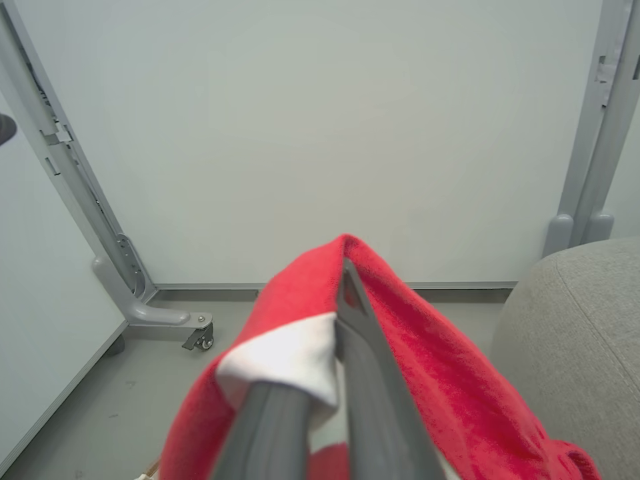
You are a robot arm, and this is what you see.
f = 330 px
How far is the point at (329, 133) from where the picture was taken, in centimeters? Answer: 58.3 centimeters.
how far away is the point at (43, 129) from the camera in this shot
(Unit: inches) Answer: 23.0 inches.
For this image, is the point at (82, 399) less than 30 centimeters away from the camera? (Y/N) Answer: N.
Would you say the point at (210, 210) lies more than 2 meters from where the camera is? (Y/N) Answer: N.
